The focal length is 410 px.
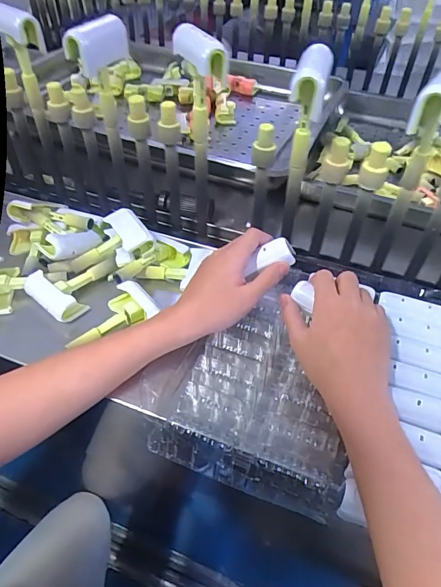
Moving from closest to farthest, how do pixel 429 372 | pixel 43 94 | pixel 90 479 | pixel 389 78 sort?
pixel 429 372
pixel 43 94
pixel 90 479
pixel 389 78

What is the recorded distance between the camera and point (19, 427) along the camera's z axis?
0.36m

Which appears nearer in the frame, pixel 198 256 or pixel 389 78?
pixel 198 256

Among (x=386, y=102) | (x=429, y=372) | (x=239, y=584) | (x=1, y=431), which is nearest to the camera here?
(x=1, y=431)

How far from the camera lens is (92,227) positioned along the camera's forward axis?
53.8 cm

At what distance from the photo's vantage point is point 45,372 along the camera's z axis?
14.81 inches

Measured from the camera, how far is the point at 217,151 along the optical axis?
671 millimetres

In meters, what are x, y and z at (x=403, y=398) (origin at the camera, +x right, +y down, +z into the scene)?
(0.165, 0.095, 0.372)

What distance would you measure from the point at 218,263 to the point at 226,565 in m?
0.91

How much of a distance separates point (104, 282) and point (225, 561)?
0.85 m

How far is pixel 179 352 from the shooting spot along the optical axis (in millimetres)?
436

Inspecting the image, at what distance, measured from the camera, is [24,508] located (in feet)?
3.41

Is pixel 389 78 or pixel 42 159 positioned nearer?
pixel 42 159

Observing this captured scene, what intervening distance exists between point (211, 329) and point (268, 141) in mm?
198

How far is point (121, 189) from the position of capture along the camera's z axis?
0.55m

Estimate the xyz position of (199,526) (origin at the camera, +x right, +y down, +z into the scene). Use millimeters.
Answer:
(-54, 604, 1068)

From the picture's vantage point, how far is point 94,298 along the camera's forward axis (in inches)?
19.86

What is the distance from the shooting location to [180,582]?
0.96m

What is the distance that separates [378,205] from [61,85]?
0.43m

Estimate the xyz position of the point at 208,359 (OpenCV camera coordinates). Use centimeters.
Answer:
(-1.2, 6.5, 40.6)

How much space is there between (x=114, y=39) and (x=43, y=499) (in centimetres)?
104.3

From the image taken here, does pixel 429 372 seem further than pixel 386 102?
No

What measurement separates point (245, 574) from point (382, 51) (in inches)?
49.80
